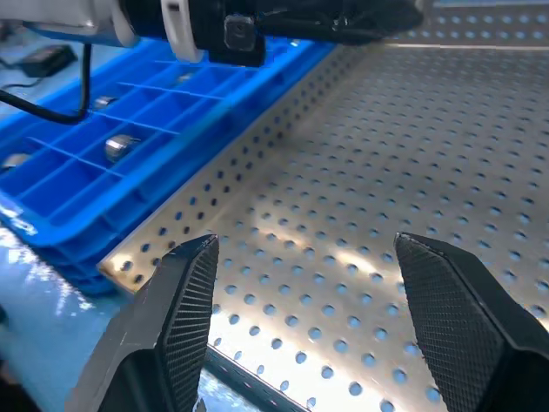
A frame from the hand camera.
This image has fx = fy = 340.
Does the gap between the lens and the spot at pixel (256, 293) exceed 10 cm? Reply YES or NO. YES
Does the gap between the lens and the spot at pixel (266, 92) exceed 60 cm? Reply YES or NO. NO
Does the gap between the lens and the spot at pixel (9, 336) exceed 10 cm? Reply YES or NO. YES
Does the gap between the lens and the spot at pixel (122, 321) exceed 3 cm? Reply YES or NO. YES
Does the gap between the lens and the spot at pixel (181, 345) exceed 3 cm? Reply YES or NO. YES
Does the gap between the lens and the spot at pixel (228, 323) exceed 40 cm? Reply YES or NO. NO
What distance separates the spot at pixel (410, 385) from the camera (centimetres)? A rough figure will do. Just the number. 17
The spot at pixel (256, 293) from the spot at pixel (9, 336), distance (centimetres)? A rough figure will do. Just the number. 18
